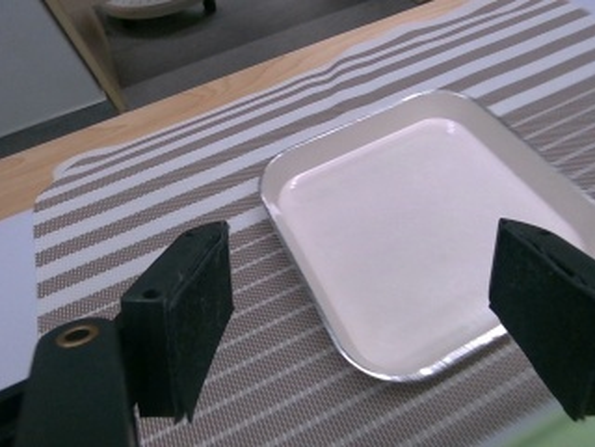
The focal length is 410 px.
* **the point at (12, 311) distance from viewpoint:** 23.5 centimeters.
* **the point at (436, 164) distance from the point at (12, 311):** 26.2 centimeters.
* **estimated depth of the point at (510, 384):** 17.1 centimeters.
* **distance camera to the point at (436, 164):** 24.7 centimeters.
